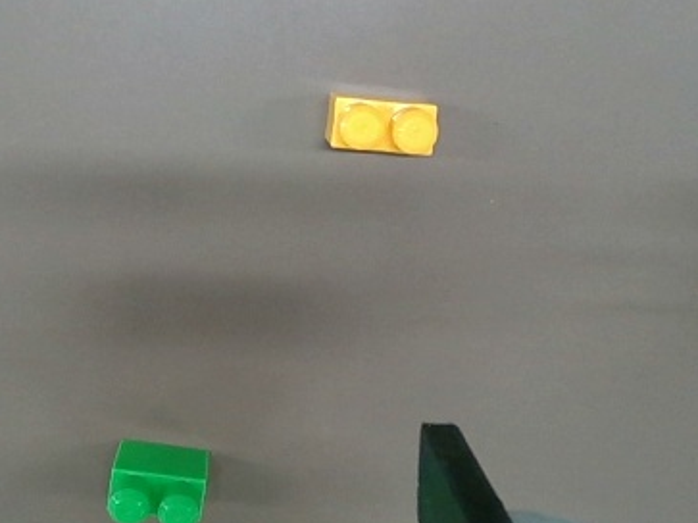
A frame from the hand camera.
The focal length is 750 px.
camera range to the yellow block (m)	0.442
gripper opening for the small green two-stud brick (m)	0.062
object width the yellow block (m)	0.030
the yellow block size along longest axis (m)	0.066
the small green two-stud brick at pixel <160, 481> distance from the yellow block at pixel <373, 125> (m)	0.268
